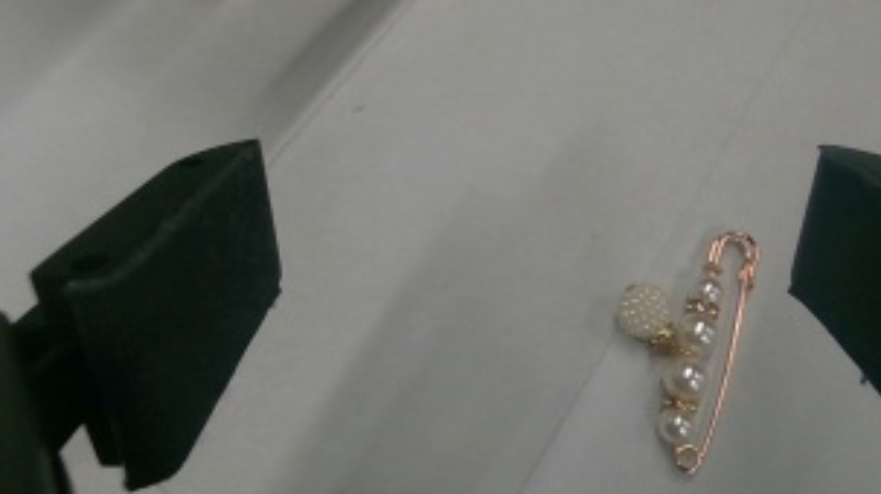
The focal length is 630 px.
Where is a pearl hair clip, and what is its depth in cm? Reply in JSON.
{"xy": [684, 344], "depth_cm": 14.3}
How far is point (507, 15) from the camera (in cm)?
17.2
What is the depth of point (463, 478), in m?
0.134
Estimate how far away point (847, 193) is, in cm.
8.5
